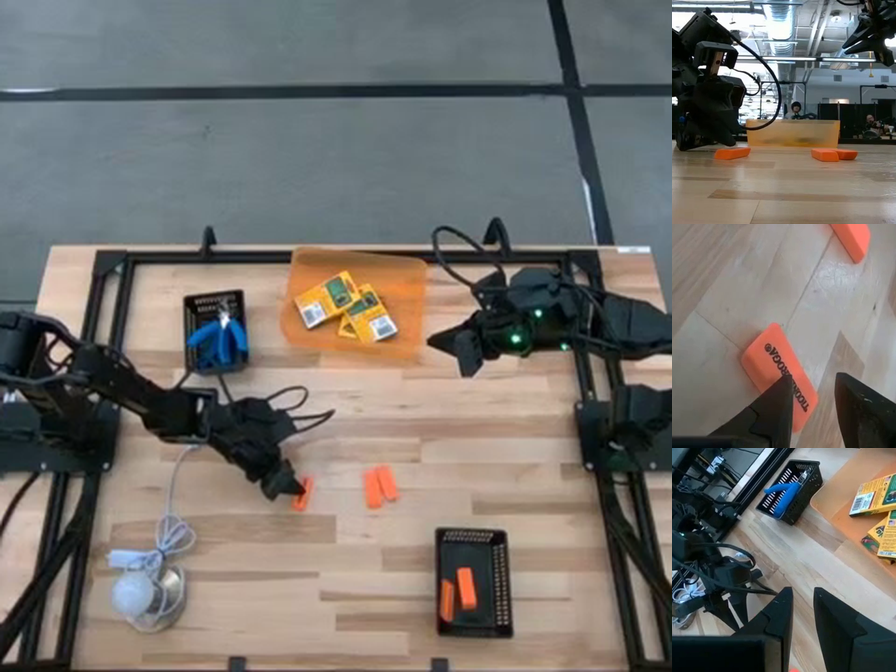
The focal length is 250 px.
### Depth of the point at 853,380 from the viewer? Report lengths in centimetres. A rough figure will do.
9 cm.

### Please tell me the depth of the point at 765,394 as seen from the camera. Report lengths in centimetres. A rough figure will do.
8 cm.

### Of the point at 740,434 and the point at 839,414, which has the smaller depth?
The point at 740,434.

